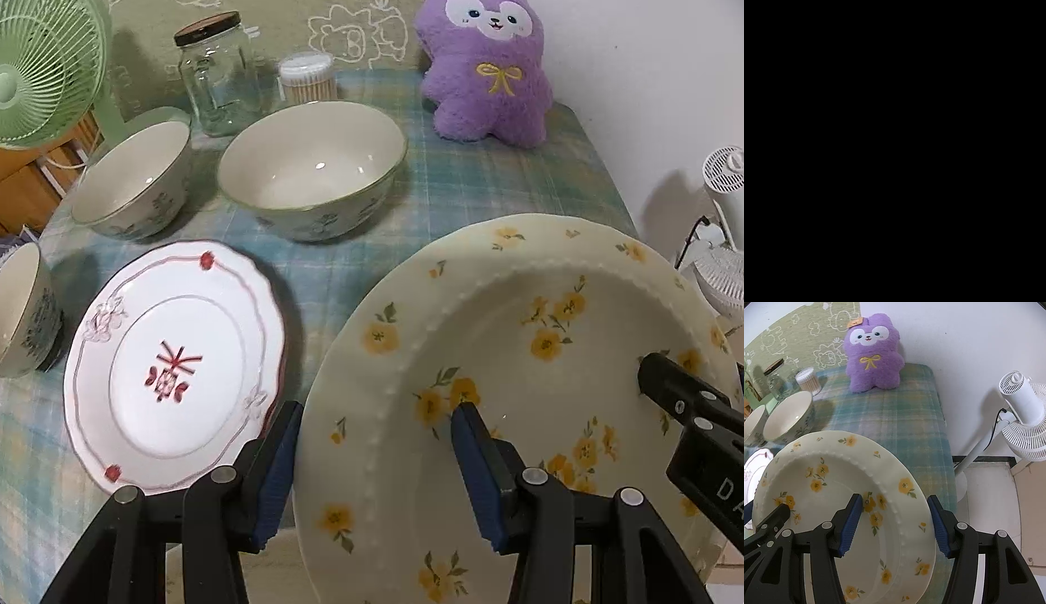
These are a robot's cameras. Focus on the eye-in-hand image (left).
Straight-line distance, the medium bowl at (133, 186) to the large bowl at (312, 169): 7.3 in.
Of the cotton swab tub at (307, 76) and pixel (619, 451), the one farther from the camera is the cotton swab tub at (307, 76).
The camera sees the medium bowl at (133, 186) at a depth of 10.2 in.
